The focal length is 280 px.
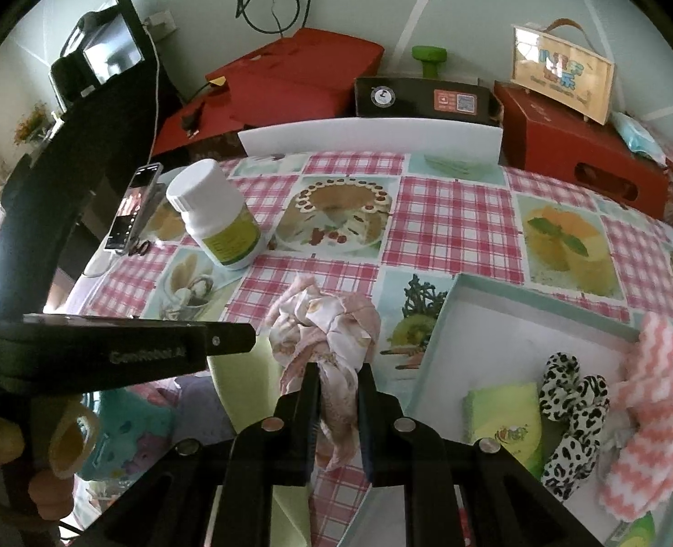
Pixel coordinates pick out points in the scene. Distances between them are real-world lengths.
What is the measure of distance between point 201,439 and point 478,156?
1.408 ft

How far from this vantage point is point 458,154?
1.082 feet

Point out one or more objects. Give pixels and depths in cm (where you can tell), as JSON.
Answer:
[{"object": "leopard scrunchie", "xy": [570, 409]}, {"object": "phone", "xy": [134, 204], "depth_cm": 36.4}, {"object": "pink zigzag cloth", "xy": [648, 409]}, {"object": "green packet", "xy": [502, 418], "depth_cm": 11.8}, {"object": "white board", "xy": [370, 136], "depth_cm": 35.6}, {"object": "white pill bottle", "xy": [216, 218], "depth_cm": 21.4}]

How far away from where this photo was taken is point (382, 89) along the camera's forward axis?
30.9 centimetres

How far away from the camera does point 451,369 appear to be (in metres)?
0.17

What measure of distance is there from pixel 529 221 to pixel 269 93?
390 mm

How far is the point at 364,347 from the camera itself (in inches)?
4.65

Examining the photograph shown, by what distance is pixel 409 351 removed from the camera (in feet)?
0.60

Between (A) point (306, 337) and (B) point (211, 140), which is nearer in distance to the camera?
(A) point (306, 337)

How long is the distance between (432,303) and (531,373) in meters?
0.09

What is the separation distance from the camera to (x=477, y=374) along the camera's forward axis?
0.521ft

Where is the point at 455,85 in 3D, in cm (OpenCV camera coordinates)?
(15.4, -24.9, 28.0)

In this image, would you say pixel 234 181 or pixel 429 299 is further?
pixel 234 181

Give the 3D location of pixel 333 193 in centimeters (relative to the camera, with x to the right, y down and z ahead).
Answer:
(-0.4, -9.0, 30.3)

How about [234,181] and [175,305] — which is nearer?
[175,305]

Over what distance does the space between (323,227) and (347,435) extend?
0.20 m

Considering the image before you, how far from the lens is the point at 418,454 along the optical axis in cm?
6.0

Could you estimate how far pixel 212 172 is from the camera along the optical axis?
0.643 ft
